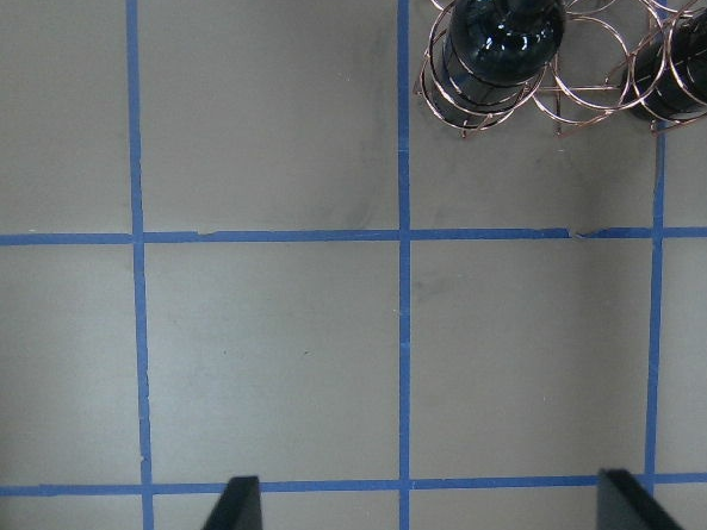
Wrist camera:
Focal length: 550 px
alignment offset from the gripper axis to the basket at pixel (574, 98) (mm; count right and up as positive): [+147, +184]
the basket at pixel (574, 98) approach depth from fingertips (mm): 322
